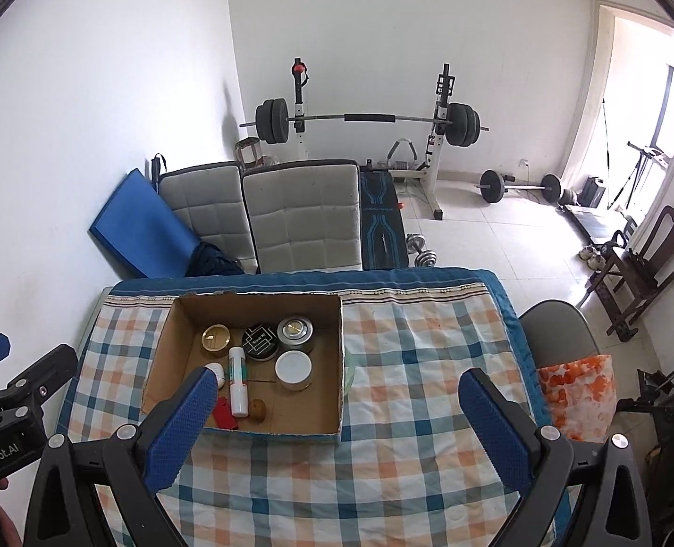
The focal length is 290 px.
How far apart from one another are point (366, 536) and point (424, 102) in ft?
7.959

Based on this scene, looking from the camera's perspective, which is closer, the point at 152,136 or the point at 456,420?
the point at 456,420

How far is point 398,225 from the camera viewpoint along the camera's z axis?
1.716m

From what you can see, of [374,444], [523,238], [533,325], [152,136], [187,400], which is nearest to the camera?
[187,400]

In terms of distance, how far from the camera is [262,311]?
549 millimetres

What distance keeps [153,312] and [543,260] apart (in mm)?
2235

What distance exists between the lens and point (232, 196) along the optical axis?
0.995 meters

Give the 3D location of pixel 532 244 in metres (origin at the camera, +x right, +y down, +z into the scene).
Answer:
(1.466, -0.240, 1.833)

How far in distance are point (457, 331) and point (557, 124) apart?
262.5cm

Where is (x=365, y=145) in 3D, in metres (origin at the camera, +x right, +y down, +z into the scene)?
(0.216, -0.998, 2.100)

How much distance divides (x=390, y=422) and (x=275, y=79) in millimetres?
2216

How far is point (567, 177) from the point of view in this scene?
211.2 cm

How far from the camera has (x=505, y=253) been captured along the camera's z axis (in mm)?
1762

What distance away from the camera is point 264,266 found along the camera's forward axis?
1.092 meters

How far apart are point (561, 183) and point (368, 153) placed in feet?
6.292

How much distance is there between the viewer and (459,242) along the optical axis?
1.832m

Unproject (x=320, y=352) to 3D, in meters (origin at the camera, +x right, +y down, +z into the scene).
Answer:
(-0.032, 0.153, 0.551)

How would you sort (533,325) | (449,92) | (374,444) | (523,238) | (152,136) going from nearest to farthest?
(374,444) < (533,325) < (152,136) < (449,92) < (523,238)

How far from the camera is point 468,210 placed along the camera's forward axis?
2.094 meters

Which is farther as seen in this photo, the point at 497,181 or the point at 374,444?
the point at 497,181

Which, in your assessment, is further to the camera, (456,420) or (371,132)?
(371,132)

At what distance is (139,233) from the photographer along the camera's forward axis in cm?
82.0

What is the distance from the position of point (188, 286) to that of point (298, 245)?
46.9cm
